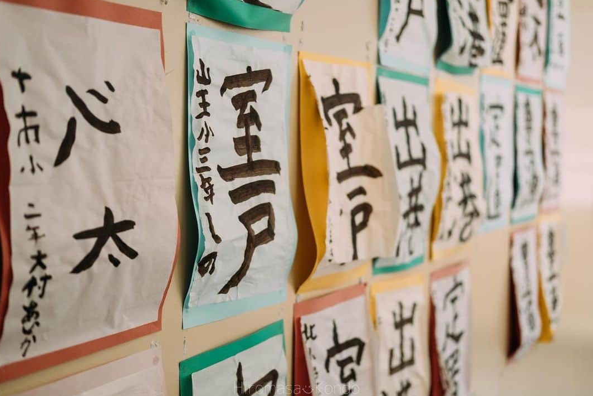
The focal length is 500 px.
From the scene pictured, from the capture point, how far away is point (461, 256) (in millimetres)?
1526

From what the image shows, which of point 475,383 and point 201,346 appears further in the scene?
point 475,383

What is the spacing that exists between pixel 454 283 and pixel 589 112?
1.39 meters

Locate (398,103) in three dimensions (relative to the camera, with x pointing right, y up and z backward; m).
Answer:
(0.23, 0.22, -1.16)

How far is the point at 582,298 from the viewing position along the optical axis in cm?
241

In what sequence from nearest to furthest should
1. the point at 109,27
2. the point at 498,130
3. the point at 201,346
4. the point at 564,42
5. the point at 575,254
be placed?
the point at 109,27 → the point at 201,346 → the point at 498,130 → the point at 564,42 → the point at 575,254

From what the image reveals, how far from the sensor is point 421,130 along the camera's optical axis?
1.21 m

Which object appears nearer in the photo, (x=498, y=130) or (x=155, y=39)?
(x=155, y=39)

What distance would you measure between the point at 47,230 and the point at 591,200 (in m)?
2.47

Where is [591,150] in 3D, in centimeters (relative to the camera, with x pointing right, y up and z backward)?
(138, 22, -235)

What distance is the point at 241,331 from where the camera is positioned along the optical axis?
87 cm

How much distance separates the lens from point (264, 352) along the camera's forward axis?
90cm

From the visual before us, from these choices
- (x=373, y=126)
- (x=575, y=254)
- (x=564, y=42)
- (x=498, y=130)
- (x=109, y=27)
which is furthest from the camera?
(x=575, y=254)

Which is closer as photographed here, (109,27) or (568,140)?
(109,27)

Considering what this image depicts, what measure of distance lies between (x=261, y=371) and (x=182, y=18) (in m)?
0.60

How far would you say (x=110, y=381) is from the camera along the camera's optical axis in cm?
68

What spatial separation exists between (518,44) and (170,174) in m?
1.46

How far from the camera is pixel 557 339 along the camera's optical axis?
7.42 ft

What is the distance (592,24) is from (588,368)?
1.58m

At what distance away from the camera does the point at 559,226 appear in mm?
2181

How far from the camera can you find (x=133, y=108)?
67 cm

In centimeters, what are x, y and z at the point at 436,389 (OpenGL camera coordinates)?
(39, -53, -140)

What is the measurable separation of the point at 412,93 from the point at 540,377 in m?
1.62
